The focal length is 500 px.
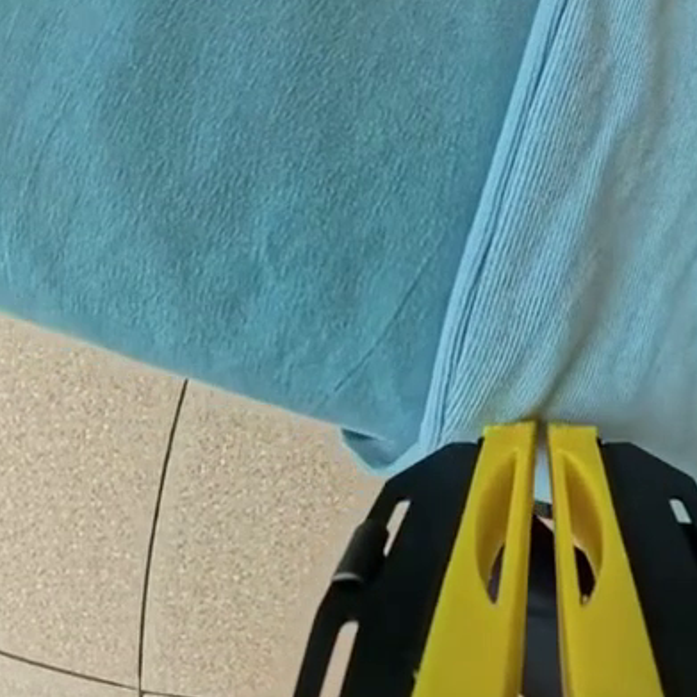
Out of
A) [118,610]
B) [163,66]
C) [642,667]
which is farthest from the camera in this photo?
[118,610]

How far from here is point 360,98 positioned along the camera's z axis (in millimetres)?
134

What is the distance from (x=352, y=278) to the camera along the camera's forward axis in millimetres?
145

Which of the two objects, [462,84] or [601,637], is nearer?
[601,637]

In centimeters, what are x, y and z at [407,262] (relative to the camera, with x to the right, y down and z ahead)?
(1.6, -2.5, 14.5)

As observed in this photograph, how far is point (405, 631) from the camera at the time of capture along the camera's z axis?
0.069 m

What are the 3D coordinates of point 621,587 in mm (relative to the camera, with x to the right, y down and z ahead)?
(42, 38, 65)

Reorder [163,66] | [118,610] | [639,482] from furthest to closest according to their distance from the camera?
[118,610] > [163,66] > [639,482]

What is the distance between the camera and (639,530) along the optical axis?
75 millimetres

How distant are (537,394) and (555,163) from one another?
0.073 metres

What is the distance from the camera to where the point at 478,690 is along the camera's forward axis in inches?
2.25

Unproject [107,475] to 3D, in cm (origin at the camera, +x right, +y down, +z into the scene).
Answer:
(-32.8, 14.7, 64.1)

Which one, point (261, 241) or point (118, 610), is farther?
point (118, 610)

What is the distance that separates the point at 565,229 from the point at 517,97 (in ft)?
0.141

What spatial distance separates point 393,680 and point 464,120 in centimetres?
13.8

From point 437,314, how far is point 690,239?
0.102 meters

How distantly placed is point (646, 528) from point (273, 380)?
4.55 inches

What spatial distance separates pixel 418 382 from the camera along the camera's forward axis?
6.19 inches

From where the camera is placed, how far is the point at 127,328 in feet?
0.487

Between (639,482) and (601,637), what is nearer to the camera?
(601,637)

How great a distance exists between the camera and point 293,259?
142 mm

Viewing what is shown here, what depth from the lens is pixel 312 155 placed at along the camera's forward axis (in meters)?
0.136

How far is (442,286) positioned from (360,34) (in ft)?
0.250
